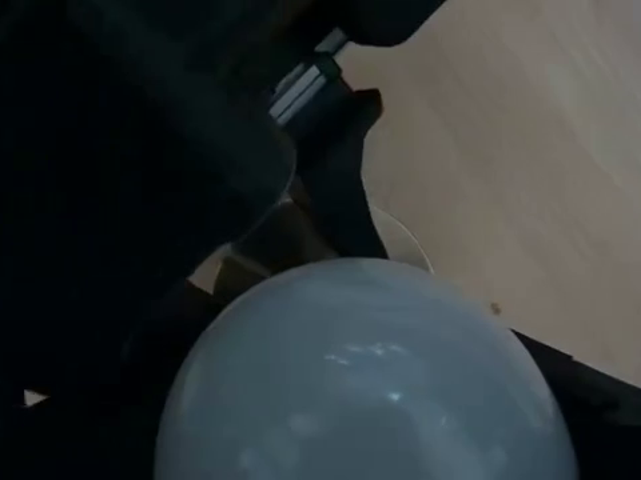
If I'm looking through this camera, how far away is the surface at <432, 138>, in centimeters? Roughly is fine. 20 centimeters
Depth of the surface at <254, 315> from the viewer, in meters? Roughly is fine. 0.07 meters
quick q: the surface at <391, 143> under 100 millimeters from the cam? No
